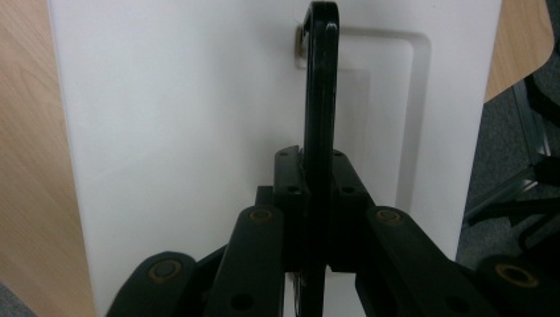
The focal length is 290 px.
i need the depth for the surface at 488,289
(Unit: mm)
56
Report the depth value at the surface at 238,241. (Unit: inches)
2.6
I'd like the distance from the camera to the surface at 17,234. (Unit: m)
0.245
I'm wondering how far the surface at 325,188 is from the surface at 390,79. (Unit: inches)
5.0
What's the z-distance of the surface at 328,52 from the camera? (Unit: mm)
75
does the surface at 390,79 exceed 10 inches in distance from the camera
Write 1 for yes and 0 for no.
0
